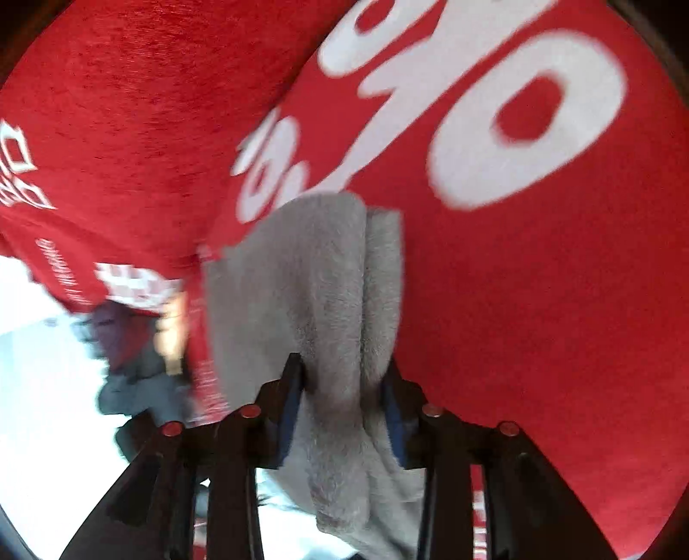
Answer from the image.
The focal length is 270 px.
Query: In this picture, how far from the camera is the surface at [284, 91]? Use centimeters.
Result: 16.1
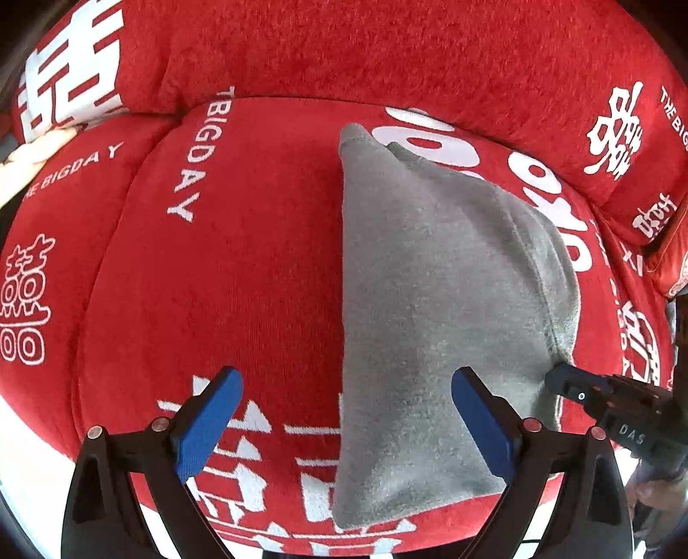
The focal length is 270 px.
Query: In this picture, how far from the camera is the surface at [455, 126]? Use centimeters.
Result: 29.1
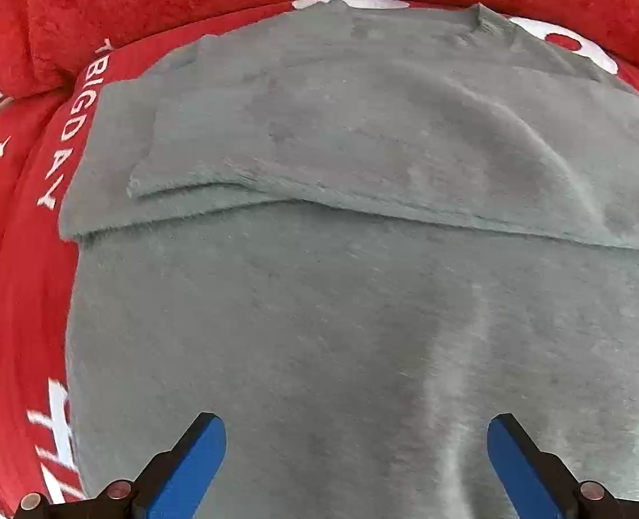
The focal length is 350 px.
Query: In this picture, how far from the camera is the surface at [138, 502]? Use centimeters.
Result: 5.9
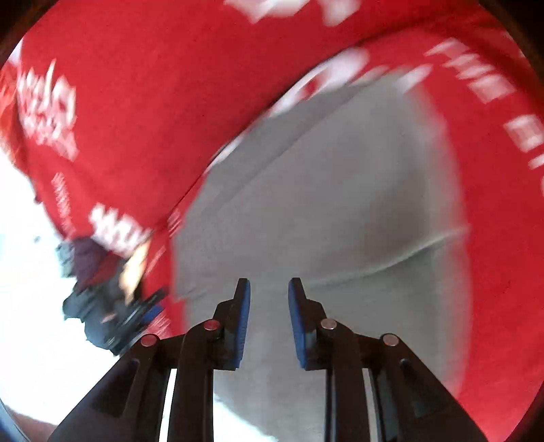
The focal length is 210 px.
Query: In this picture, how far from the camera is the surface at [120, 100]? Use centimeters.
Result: 20.7
